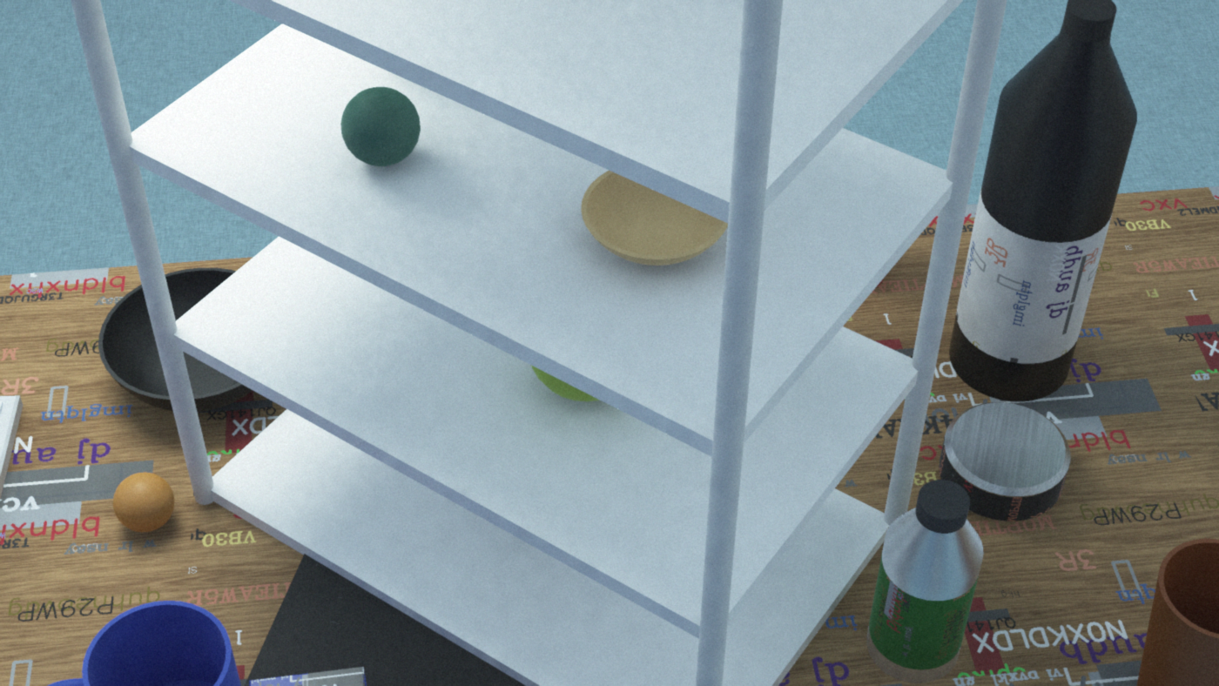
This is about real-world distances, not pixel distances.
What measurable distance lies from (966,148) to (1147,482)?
1.265ft

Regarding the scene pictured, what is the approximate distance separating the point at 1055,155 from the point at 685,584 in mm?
380

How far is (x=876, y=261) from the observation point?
3.096 feet

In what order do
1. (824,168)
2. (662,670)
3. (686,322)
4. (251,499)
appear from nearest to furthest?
(686,322)
(824,168)
(662,670)
(251,499)

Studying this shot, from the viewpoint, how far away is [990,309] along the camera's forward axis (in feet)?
4.097

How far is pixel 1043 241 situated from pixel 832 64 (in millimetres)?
420

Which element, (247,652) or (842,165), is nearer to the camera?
(842,165)

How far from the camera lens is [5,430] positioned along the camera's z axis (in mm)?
1254

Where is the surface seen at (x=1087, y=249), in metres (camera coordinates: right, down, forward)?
(0.319, -0.062, 1.200)

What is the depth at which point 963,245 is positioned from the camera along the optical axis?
1.414 m

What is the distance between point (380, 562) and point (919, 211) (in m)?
0.435

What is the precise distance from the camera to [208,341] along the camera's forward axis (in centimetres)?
111.0

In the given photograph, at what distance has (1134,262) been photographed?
4.598 ft

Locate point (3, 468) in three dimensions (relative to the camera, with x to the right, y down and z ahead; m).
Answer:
(-0.416, 0.086, 1.237)

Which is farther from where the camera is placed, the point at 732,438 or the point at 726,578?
the point at 726,578

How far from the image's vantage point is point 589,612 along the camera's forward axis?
3.778 feet

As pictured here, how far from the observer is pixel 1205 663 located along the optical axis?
104.1 centimetres
